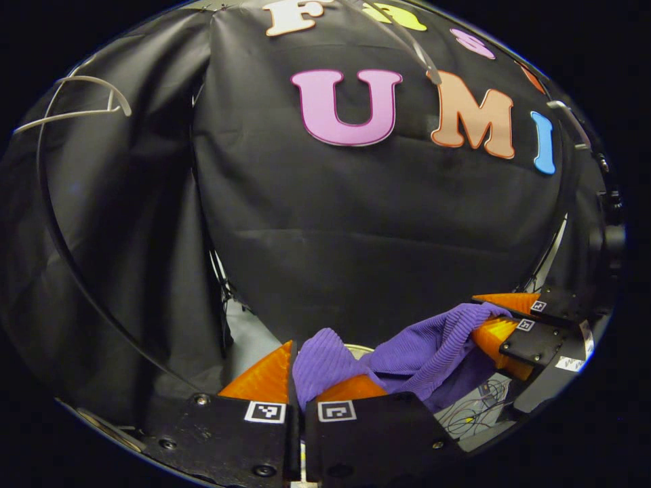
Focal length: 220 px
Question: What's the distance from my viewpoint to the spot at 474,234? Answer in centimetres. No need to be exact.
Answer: Approx. 51 centimeters.

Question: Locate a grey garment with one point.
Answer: The camera can't see the grey garment from here.

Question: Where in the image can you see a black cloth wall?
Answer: 369,224

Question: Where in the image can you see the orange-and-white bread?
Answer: I can't see the orange-and-white bread here.

